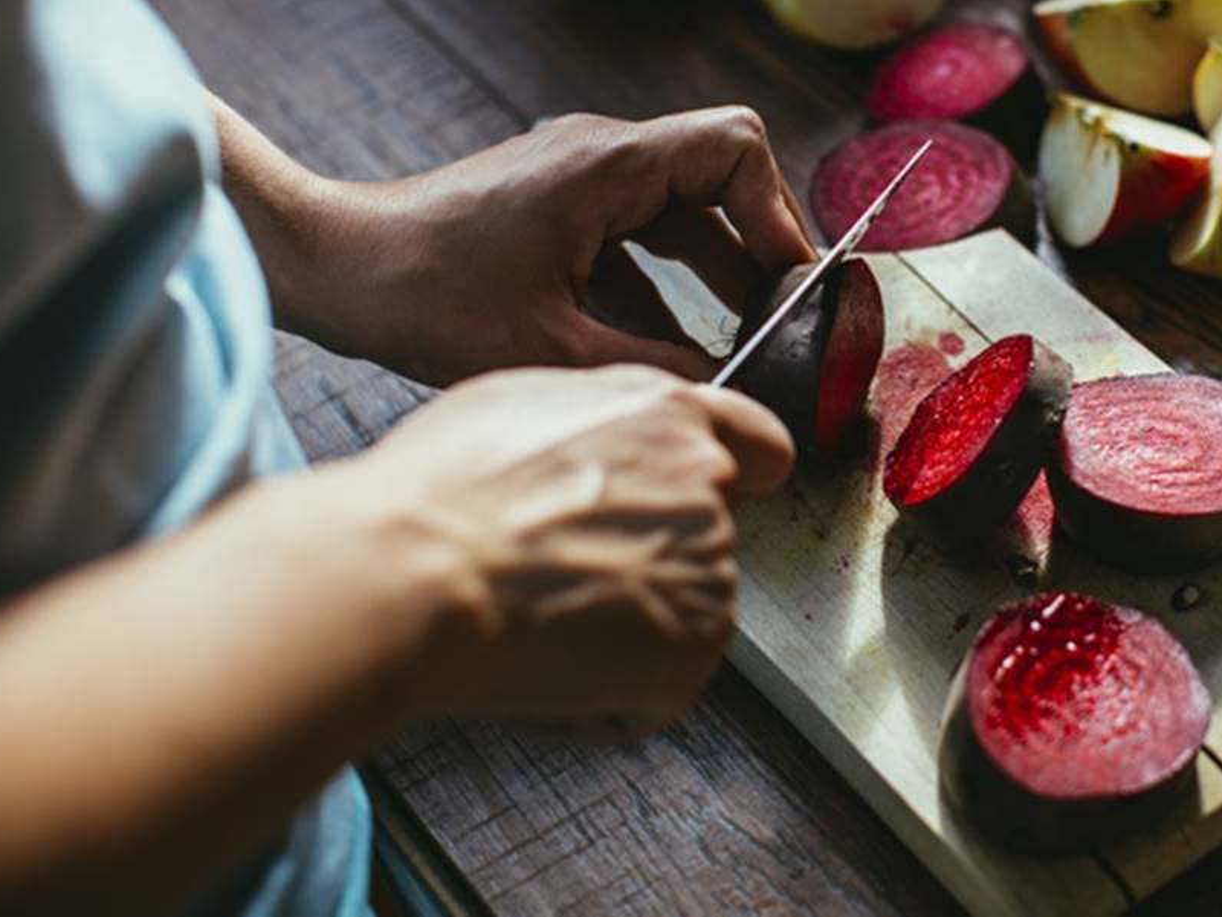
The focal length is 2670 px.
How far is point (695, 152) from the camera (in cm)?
73.9
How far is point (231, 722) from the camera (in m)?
0.54
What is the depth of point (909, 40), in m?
0.93
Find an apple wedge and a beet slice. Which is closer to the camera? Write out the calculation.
Apple wedge: at (1146, 31), depth ≈ 86.6 cm
Beet slice: at (1071, 725), depth ≈ 66.3 cm
Comparison: 66.3 < 86.6
Closer to the camera: beet slice
